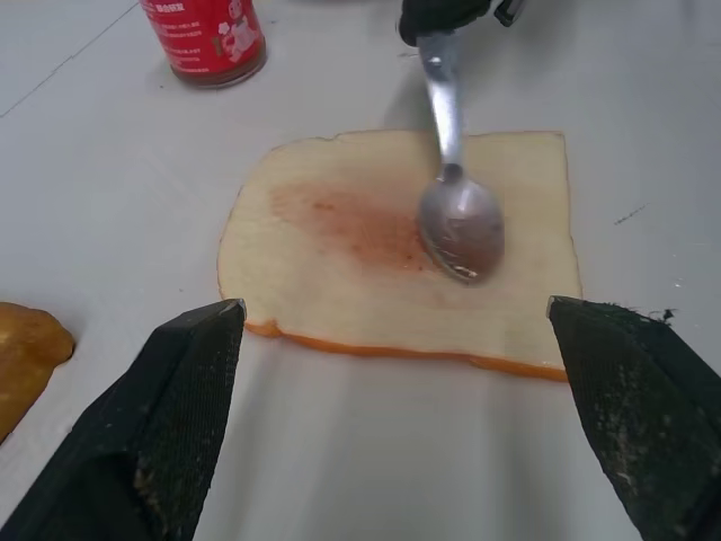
In terms of depth, which comes first from the camera: the surface at (285, 388) or the surface at (535, 122)?
the surface at (285, 388)
closer to camera: the surface at (477, 157) or the surface at (561, 97)?
the surface at (477, 157)
closest to cam between the surface at (506, 431) and the surface at (408, 171)?
the surface at (506, 431)
Camera distance of the surface at (64, 383), in cm?
about 16.3 cm
